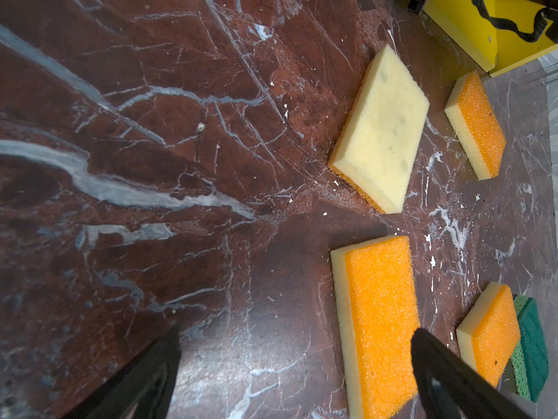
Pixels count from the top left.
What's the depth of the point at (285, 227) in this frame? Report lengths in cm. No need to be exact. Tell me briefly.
The point at (285, 227) sits 16 centimetres from the camera.
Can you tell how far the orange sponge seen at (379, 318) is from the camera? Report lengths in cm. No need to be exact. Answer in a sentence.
The orange sponge seen at (379, 318) sits 17 centimetres from the camera.
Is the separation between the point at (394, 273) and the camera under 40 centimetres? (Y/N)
Y
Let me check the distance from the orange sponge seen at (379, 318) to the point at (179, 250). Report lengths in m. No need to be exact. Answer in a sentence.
The estimated distance from the point at (179, 250) to the orange sponge seen at (379, 318) is 0.14 metres.
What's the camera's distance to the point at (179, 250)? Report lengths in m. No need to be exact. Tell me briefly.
The point at (179, 250) sits 0.13 metres from the camera.
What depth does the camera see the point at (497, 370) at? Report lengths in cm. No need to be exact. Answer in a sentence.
The camera is separated from the point at (497, 370) by 25 centimetres.
